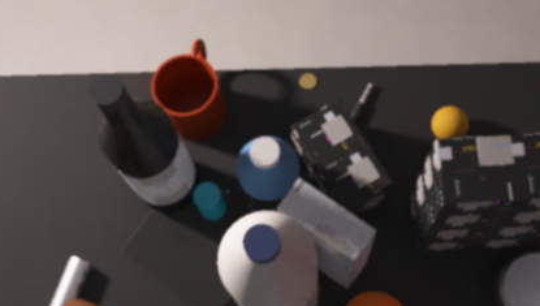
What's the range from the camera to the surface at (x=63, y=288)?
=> About 0.898 meters from the camera.
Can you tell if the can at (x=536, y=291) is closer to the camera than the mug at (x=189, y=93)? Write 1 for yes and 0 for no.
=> 1
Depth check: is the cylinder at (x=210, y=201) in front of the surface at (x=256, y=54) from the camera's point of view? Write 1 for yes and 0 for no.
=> 1
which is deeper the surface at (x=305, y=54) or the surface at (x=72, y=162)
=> The surface at (x=305, y=54) sits farther back.
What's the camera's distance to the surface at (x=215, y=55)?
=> The camera is 1.799 meters from the surface at (x=215, y=55).
